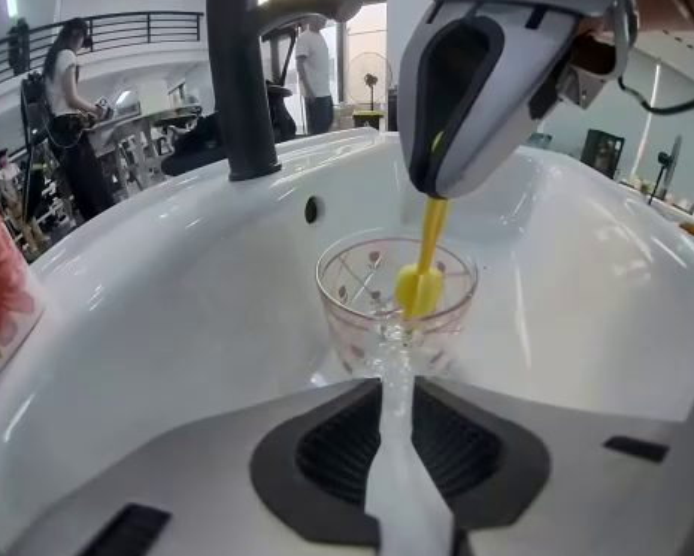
(1) Depth of the surface at (x=542, y=111) from the viewer? Tell me briefly.
Solution: 5.8 centimeters, roughly.
(2) Can you tell how far the surface at (x=564, y=187) is from the camera? Tell me briefly.
Solution: Roughly 17.6 centimeters.
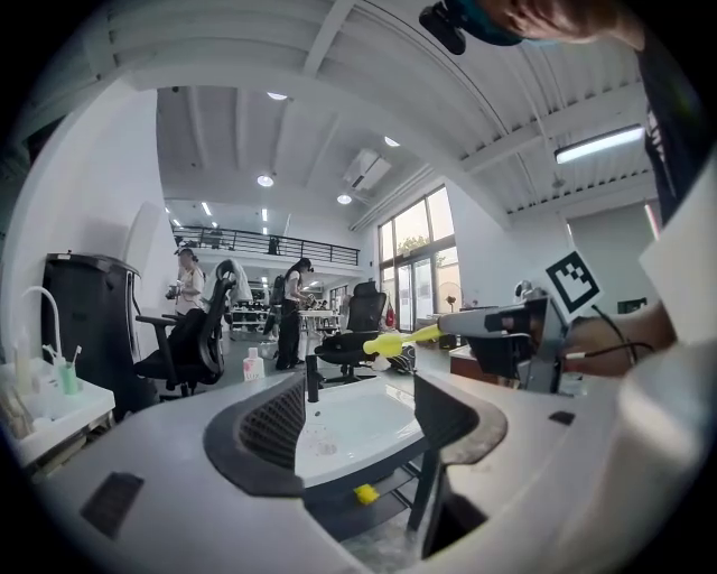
(3) Depth of the surface at (x=472, y=201) from the viewer? Tell me briefly.
Solution: 322.5 centimeters, roughly.
(4) Can you tell how far the surface at (x=298, y=140) is from the camera? Tell me briefly.
Solution: Roughly 397.7 centimeters.
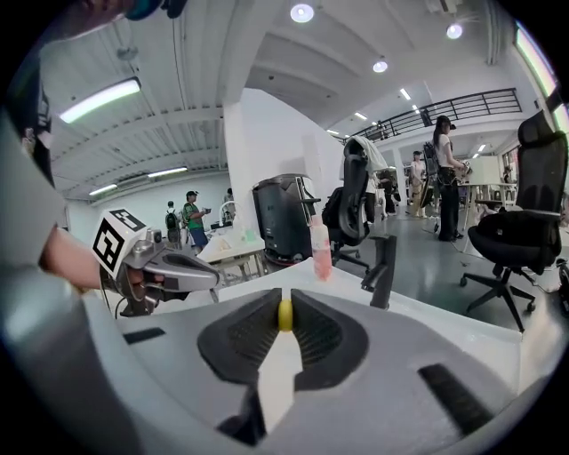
(5) Depth of the surface at (x=382, y=134) from the viewer? Tell me briefly.
Solution: 436.3 centimeters, roughly.
(6) Can you tell how far the surface at (x=300, y=158) is from the camera? Tell me briefly.
Solution: Roughly 298.1 centimeters.
